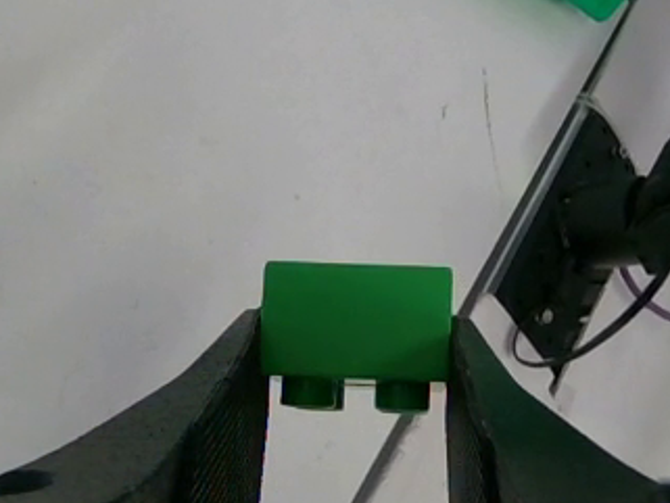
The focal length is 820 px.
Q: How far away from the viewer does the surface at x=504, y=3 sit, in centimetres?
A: Along the camera's viewing axis, the surface at x=504, y=3 is 58.3 centimetres out.
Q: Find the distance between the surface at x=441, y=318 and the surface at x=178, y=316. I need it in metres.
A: The actual distance between the surface at x=441, y=318 and the surface at x=178, y=316 is close to 0.283 metres.
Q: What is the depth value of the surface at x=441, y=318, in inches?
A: The depth of the surface at x=441, y=318 is 5.2 inches.
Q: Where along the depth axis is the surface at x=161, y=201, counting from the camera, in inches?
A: In camera coordinates, the surface at x=161, y=201 has a depth of 15.7 inches.
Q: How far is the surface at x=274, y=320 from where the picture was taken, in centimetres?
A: Along the camera's viewing axis, the surface at x=274, y=320 is 13.4 centimetres out.
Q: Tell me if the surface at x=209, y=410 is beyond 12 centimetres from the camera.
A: No
